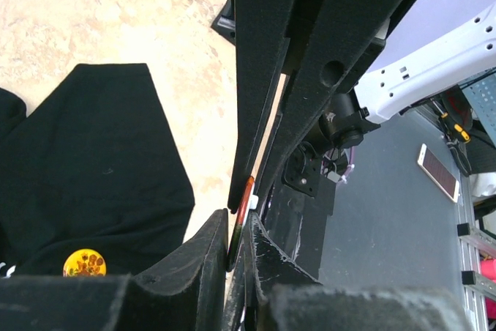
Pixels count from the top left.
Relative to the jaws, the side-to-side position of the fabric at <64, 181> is 7.9 inches left.
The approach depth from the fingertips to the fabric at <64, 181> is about 5.4 inches.
